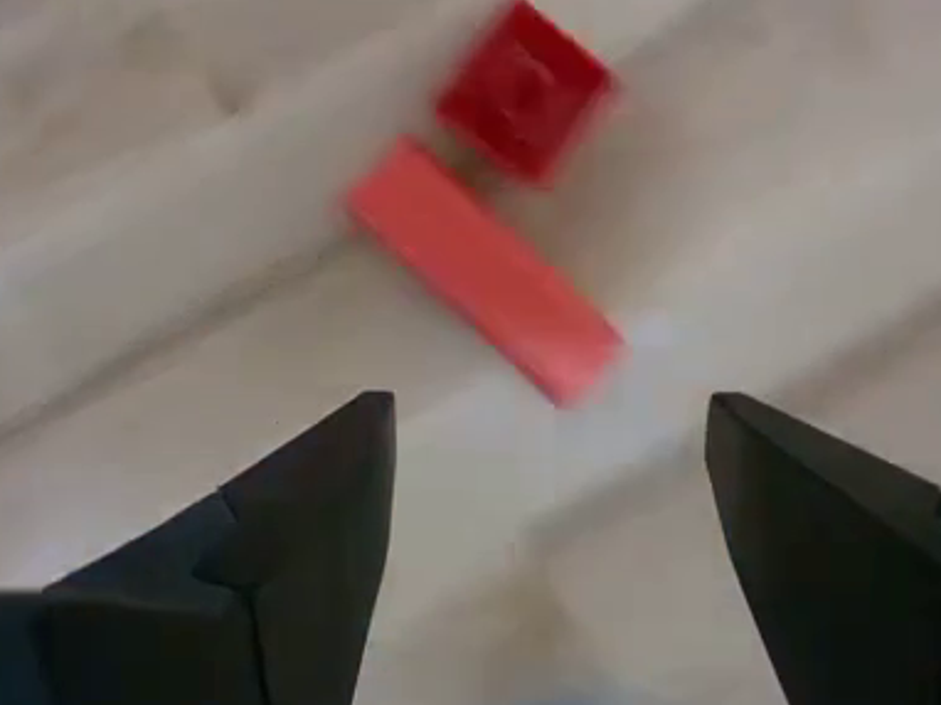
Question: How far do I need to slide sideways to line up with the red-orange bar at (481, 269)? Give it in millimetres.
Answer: 11 mm left, roughly.

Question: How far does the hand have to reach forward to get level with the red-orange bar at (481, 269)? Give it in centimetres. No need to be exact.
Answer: 8 cm or so.

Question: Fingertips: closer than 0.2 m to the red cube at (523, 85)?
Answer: yes

